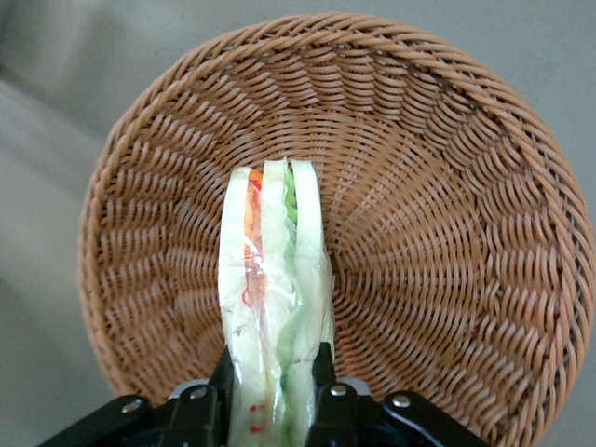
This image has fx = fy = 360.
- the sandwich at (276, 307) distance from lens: 15.0 centimeters
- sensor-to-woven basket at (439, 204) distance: 22.9 centimeters
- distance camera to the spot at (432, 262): 23.3 centimeters
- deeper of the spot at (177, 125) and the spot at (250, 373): the spot at (177, 125)
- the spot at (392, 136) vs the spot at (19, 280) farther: the spot at (19, 280)
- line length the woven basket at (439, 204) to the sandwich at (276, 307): 13.5 centimeters
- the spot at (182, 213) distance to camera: 25.9 centimeters
